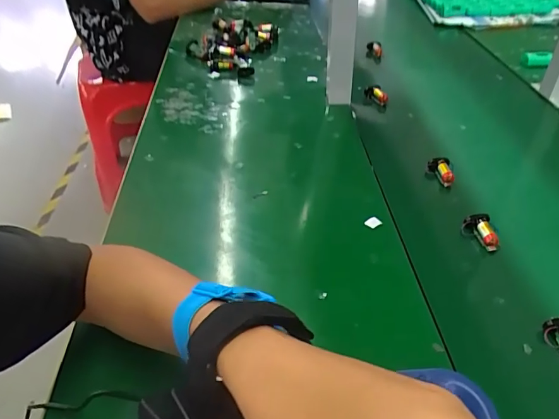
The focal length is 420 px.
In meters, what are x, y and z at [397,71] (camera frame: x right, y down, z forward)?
(0.275, -0.321, 0.945)

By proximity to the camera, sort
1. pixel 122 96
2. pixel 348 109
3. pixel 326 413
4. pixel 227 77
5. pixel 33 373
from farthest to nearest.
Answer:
pixel 122 96 > pixel 227 77 > pixel 348 109 > pixel 33 373 > pixel 326 413

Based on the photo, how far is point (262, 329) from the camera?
0.660 feet

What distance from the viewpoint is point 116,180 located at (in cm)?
149.8

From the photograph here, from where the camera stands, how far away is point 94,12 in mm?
1196

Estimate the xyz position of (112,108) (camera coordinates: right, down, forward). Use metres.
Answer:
(-0.553, -0.338, 1.479)

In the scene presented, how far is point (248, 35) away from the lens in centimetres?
89.9

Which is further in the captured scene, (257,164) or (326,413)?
(257,164)

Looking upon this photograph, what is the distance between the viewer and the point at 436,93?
919 millimetres

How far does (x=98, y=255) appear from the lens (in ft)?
1.13

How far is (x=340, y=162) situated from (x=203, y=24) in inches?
24.97

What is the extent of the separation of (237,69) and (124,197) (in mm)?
357

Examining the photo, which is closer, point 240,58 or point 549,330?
point 549,330

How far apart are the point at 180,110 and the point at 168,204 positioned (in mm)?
225

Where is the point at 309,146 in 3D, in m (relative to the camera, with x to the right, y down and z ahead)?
(0.047, -0.098, 0.648)

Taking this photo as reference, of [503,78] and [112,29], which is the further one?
[112,29]

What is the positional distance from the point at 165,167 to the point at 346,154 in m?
0.25

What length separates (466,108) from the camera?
0.86 meters

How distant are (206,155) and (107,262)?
293 mm

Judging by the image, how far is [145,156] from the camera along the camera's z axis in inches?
23.93

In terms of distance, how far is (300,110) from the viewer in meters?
0.73

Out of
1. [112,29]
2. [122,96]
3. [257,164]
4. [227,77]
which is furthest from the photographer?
[122,96]
